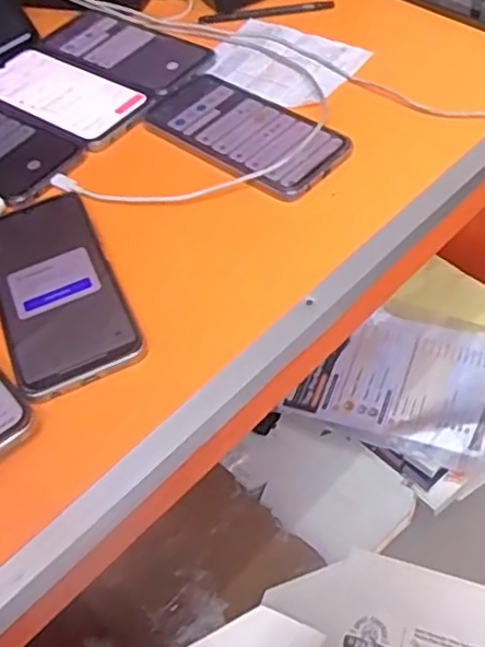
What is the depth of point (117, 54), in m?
0.644
